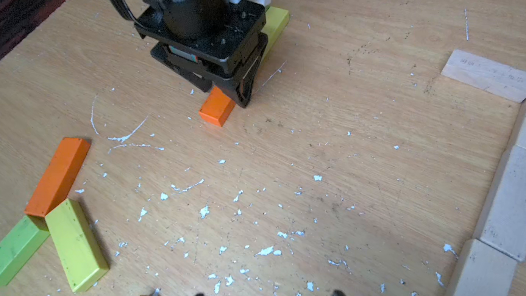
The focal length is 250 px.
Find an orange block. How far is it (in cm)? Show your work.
Position in the image: (56, 180)
Opposite edges: (45, 171), (71, 185)
Span in pixels = √((71 - 45)² + (185 - 171)²) = 30 px
Real span ≈ 3.4 cm
Depth = focal length · real span / span in pixels = 250 · 3.4 / 30 = 28.3 cm
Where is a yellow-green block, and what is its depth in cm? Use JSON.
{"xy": [77, 246], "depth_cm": 24.5}
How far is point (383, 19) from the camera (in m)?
0.327
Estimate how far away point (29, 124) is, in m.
0.347
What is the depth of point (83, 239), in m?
0.247
